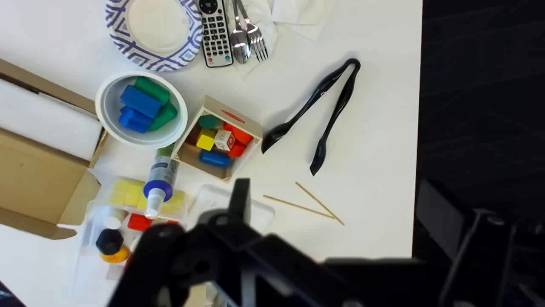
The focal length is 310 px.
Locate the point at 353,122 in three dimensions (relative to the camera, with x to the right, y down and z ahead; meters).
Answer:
(0.176, -0.074, 0.706)

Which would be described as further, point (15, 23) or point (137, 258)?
point (15, 23)

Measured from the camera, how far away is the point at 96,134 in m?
0.588

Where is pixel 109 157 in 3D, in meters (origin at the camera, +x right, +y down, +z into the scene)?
(-0.360, 0.005, 0.676)

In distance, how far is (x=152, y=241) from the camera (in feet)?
0.334

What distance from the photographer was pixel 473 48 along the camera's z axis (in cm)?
145.7

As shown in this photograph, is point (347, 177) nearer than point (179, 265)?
No

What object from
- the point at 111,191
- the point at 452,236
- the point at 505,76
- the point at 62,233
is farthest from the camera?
the point at 505,76

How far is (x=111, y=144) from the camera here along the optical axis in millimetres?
660

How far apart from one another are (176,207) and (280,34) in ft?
1.498

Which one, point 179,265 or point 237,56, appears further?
point 237,56

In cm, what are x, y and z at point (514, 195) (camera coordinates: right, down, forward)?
(154.0, 25.9, 201.3)

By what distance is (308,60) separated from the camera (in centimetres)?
61.5

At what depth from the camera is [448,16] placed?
137.2 centimetres

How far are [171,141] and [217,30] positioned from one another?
22.1 cm

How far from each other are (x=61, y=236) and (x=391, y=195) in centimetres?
77.8

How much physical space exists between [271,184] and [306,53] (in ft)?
1.073

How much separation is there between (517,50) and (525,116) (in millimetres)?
404

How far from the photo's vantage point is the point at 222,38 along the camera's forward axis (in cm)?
55.7

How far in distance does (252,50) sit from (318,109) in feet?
0.625

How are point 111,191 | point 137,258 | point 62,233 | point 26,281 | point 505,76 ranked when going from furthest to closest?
point 505,76
point 26,281
point 111,191
point 62,233
point 137,258

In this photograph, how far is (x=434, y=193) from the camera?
5.64 inches

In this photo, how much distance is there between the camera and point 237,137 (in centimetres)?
64.2
